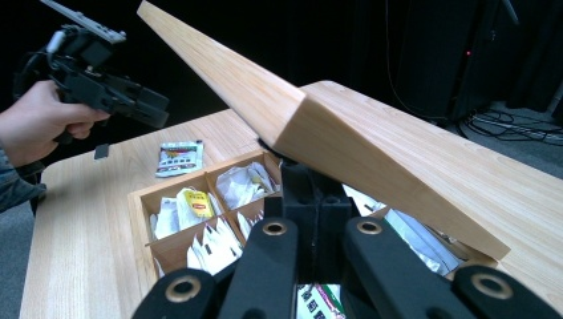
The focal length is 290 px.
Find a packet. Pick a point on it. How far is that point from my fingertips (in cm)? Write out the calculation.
Where the fingertips would meet: pixel (303, 176), depth ≈ 11.2 cm
Packet: pixel (181, 161), depth ≈ 45.3 cm
Ahead = object depth − fingertip depth = 45.3 − 11.2 = 34.1 cm
Right of the fingertips ≈ -16.5 cm
Down from the fingertips ≈ -0.3 cm
Total distance = √(ahead² + right² + down²) = √(34.1² + (-16.5)² + (-0.3)²) = 37.9 cm
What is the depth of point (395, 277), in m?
0.054
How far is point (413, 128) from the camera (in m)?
0.497
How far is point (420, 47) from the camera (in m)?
1.502
